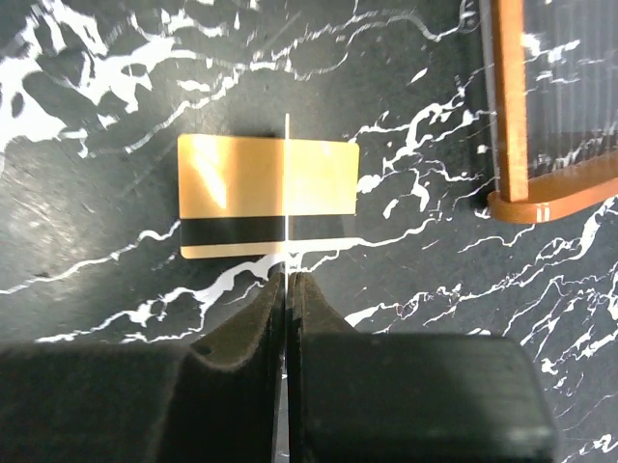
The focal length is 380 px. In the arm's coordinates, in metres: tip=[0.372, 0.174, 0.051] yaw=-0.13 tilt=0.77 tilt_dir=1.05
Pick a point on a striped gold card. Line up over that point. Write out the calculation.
Striped gold card: at (243, 187)
Where the gripper would land: (264, 256)
Error right in the image ≈ -0.009 m
Error up in the image ≈ 0.033 m
Image right, in the arm's axes = (cos(yaw), sin(yaw)) = (cos(-0.13), sin(-0.13)) = (0.992, -0.130)
Image up, in the arm's axes = (-sin(yaw), cos(yaw)) = (0.130, 0.992)
Move = error right × image right + error up × image up = -0.009 × (0.992, -0.130) + 0.033 × (0.130, 0.992) = (-0.005, 0.034) m
Goal = tip + move = (0.372, 0.174) + (-0.005, 0.034) = (0.367, 0.208) m
Distance to move = √((-0.005)² + 0.034²) = 0.034 m
Already lined up (within 0.02 m)? 0.034 ≥ 0.02, so no
